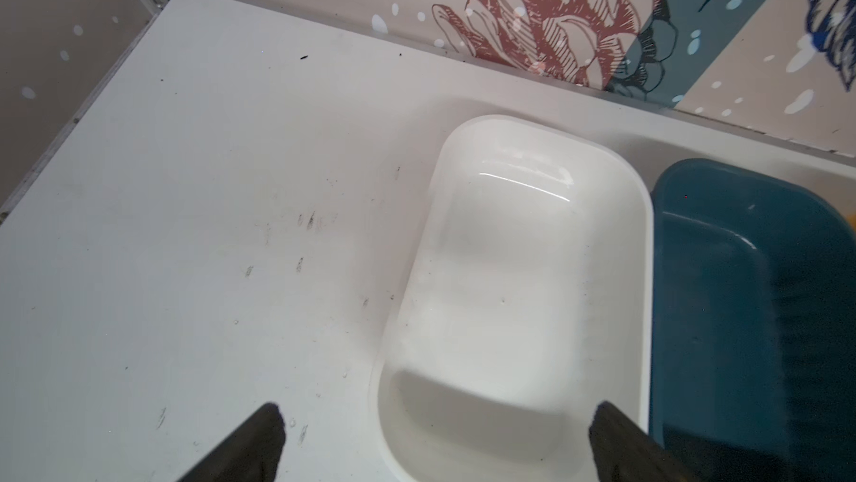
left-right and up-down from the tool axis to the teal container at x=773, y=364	0.285 metres right / 0.123 metres down.
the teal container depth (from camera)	0.267 metres.
